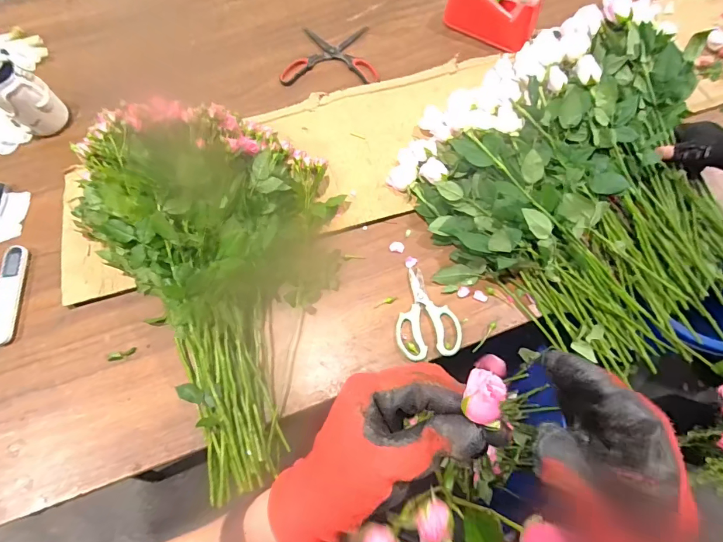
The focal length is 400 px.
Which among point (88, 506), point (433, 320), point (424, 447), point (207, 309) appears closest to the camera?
point (424, 447)

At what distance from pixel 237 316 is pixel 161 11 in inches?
36.20

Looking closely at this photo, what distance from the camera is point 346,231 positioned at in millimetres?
719

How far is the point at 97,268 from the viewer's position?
716mm

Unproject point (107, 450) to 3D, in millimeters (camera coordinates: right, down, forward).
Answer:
(-396, 280, 619)

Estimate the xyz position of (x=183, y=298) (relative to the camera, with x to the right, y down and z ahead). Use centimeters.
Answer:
(-25.4, 4.0, 56.4)

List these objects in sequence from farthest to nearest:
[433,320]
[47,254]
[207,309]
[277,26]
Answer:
[277,26] → [47,254] → [433,320] → [207,309]

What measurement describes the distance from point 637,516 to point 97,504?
4.873 feet

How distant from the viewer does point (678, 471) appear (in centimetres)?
19.7

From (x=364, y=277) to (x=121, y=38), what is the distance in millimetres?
915

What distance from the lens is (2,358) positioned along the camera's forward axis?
0.682 meters

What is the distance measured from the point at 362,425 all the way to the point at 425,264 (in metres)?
0.499

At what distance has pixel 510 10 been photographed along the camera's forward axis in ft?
2.923

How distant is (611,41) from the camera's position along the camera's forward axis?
74.5 centimetres

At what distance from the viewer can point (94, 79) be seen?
92.3 centimetres

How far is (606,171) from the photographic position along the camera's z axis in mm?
677

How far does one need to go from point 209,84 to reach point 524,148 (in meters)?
0.679

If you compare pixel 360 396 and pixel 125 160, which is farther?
pixel 125 160

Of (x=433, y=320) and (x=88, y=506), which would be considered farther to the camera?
(x=88, y=506)

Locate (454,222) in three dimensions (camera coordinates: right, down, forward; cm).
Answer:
(16.1, -8.3, 68.4)

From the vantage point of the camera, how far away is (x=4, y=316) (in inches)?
26.91

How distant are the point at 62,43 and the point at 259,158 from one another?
2.560ft

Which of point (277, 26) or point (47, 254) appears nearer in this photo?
point (47, 254)
